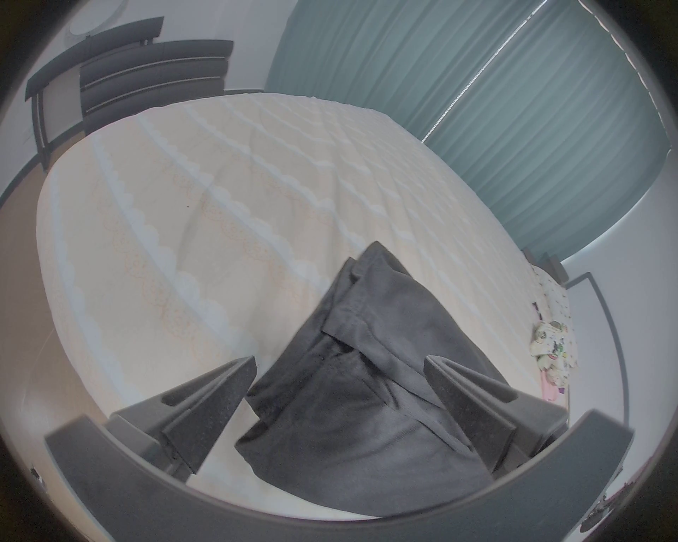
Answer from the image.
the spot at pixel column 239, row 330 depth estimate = 106 mm
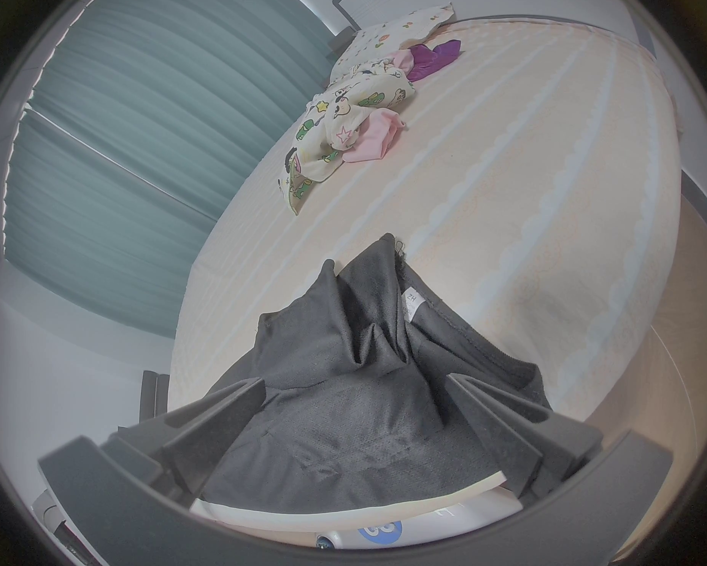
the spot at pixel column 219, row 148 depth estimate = 1059 mm
